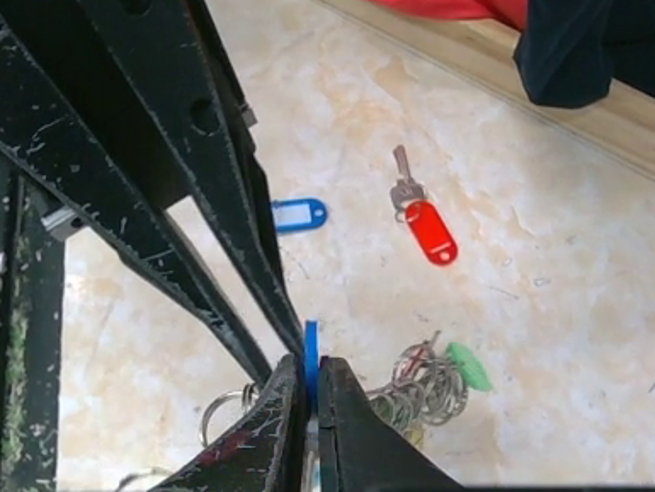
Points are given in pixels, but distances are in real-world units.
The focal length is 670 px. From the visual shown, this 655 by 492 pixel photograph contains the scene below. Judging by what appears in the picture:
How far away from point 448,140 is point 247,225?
1.054ft

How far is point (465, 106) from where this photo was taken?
0.490 meters

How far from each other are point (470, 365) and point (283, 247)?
143 mm

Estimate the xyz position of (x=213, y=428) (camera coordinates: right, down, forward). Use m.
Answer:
(-0.068, 0.109, 0.394)

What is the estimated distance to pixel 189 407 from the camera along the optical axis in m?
0.401

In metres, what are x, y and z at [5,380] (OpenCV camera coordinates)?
(-0.205, 0.086, 0.422)

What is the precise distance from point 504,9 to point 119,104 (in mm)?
337

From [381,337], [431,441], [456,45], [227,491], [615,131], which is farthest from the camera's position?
[456,45]

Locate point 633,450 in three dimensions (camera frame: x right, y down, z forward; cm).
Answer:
(17.9, 11.9, 37.9)

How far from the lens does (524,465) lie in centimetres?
37.7

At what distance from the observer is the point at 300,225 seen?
44.9cm

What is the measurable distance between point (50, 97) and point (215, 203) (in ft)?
0.155

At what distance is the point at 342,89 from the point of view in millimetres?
501

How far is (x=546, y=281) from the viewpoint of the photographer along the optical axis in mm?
427

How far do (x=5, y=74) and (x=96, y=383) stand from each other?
11.73 inches

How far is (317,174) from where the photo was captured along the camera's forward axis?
1.541 ft

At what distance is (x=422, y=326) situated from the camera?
16.44 inches

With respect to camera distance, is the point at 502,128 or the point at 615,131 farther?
the point at 502,128

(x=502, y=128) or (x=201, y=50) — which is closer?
(x=201, y=50)

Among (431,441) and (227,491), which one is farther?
(431,441)

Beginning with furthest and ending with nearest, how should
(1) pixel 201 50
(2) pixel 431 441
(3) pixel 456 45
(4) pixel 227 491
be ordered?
(3) pixel 456 45 → (2) pixel 431 441 → (1) pixel 201 50 → (4) pixel 227 491

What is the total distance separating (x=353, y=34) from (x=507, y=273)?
22.5 centimetres

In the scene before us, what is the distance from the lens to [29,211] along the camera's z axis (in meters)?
0.478
